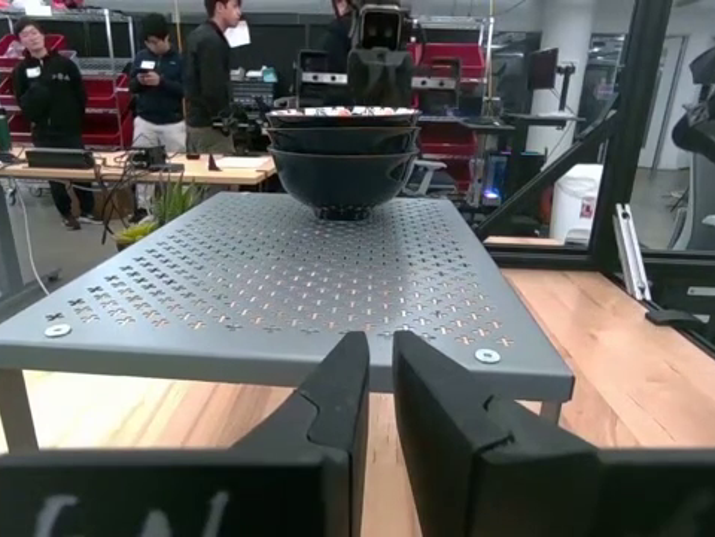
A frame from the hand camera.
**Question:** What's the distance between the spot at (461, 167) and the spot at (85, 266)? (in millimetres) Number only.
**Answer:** 3456

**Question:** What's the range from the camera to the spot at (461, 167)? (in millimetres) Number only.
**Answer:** 4840

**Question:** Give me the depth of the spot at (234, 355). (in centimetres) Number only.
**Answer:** 18.0

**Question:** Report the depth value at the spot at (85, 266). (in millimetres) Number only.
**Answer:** 3069

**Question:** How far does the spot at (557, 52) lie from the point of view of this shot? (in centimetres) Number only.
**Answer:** 399.7

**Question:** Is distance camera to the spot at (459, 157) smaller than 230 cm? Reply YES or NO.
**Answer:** NO

